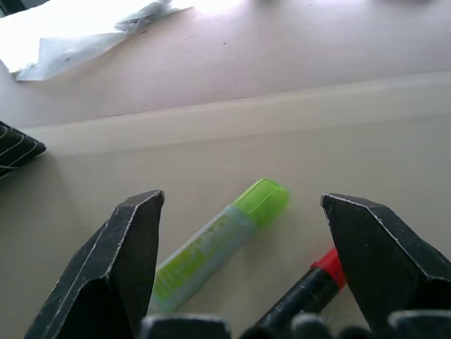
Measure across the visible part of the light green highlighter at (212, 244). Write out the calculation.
Real size ≈ 2.2 cm
Endpoints: (199, 231), (226, 259)
Size in pixels = √((226 - 199)² + (259 - 231)²) = 39 px
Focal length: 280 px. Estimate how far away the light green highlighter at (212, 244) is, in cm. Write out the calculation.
Depth = focal length · real size / size in pixels = 280 · 2.2 / 39 = 15.8 cm
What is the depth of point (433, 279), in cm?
5.7
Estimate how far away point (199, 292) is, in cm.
15.0
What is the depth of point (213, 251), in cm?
15.7
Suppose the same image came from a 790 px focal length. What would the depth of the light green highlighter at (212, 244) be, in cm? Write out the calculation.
Depth = focal length · real size / size in pixels = 790 · 2.2 / 39 = 44.6 cm
